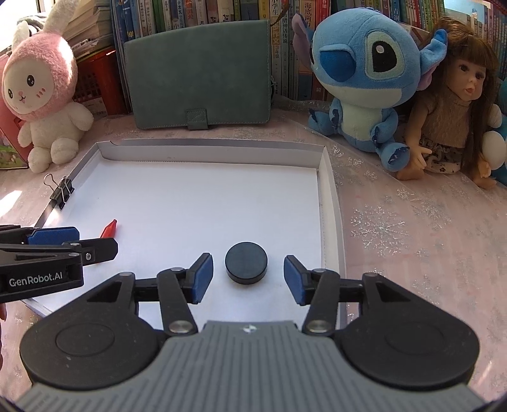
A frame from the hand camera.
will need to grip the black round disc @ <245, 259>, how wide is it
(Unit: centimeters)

3.3

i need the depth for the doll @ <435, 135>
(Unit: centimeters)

24.7

